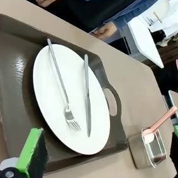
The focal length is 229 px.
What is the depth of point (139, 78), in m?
1.04
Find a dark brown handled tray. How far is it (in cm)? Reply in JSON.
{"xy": [9, 78], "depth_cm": 37.2}
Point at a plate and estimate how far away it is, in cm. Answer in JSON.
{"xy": [73, 73], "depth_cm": 53.8}
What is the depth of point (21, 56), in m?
0.42
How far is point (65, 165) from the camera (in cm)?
38.1
